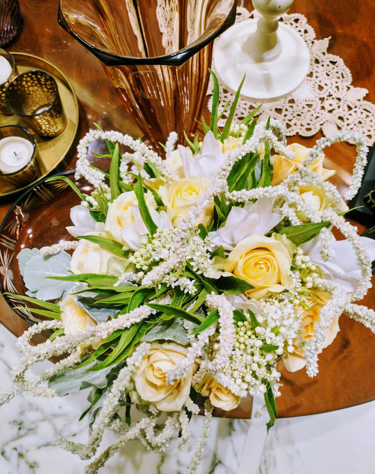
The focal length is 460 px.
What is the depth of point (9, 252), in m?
0.569
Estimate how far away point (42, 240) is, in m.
0.592
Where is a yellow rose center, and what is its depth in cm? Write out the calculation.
Location: (259, 267)
Edge pixels: (237, 263), (279, 271)
Span in the image = sqrt((279 - 237)^2 + (271 - 263)^2) = 43 px
Real span: about 3.3 cm
Depth = focal length * real span / span in the image = 460 * 3.3 / 43 = 35.3 cm
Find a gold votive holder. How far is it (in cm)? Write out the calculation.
Location: (37, 102)
Edge pixels: (17, 76), (59, 133)
Span in the image = sqrt((59 - 17)^2 + (133 - 76)^2) = 71 px
Real span: about 9.5 cm
Depth = focal length * real span / span in the image = 460 * 9.5 / 71 = 61.5 cm
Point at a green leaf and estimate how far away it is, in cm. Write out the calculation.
Location: (214, 104)
Edge pixels: (214, 72), (214, 137)
Span in the image = 137 - 72 = 65 px
Real span: about 6.0 cm
Depth = focal length * real span / span in the image = 460 * 6.0 / 65 = 42.5 cm
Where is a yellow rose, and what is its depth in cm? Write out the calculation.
Location: (309, 332)
Edge pixels: (290, 371), (328, 294)
Span in the image = sqrt((328 - 290)^2 + (371 - 294)^2) = 86 px
Real span: about 7.3 cm
Depth = focal length * real span / span in the image = 460 * 7.3 / 86 = 39.0 cm
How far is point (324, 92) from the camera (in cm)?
60.9
